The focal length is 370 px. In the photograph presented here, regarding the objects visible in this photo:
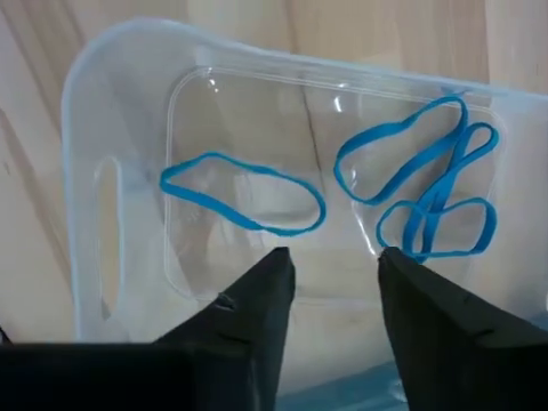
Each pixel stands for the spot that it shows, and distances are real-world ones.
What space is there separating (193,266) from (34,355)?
6.54 inches

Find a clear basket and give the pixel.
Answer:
(115,137)

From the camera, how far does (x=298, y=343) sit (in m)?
0.221

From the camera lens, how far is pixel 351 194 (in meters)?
0.187

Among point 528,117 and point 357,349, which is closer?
point 528,117

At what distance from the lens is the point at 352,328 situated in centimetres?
22.0

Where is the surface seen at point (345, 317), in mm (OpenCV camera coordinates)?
(42, 66, 217)

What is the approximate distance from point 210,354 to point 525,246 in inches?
9.25

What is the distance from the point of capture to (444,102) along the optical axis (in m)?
0.178

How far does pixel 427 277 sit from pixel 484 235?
0.147 metres

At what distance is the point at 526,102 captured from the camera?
18.2 cm

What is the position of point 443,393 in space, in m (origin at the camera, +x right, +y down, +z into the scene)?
(0.032, 0.035, 0.067)

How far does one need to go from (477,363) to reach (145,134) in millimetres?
162

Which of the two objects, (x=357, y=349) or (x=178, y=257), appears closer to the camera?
(x=178, y=257)

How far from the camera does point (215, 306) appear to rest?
0.071 meters

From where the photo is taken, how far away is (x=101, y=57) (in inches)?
6.50

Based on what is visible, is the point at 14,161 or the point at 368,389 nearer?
the point at 14,161

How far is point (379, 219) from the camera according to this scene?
0.191 metres
